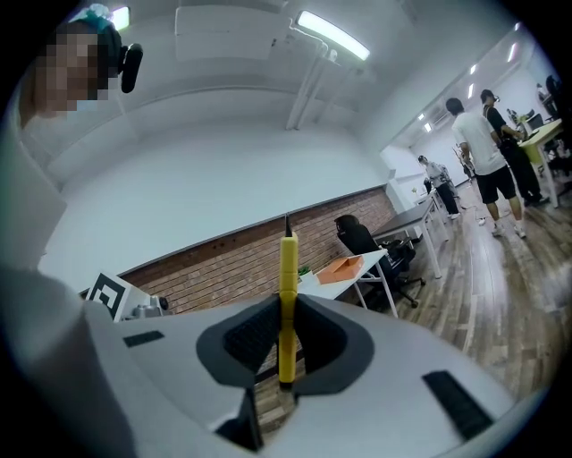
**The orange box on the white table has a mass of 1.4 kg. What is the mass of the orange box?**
1.4 kg

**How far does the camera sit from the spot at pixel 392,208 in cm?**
About 252 centimeters.

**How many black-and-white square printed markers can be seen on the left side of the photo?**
There is one black-and-white square marker.

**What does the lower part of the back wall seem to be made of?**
It seems to be made of reddish-brown brick.

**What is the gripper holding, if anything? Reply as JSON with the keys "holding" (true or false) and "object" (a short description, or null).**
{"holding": true, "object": "slim yellow stick-like object with a dark tip"}

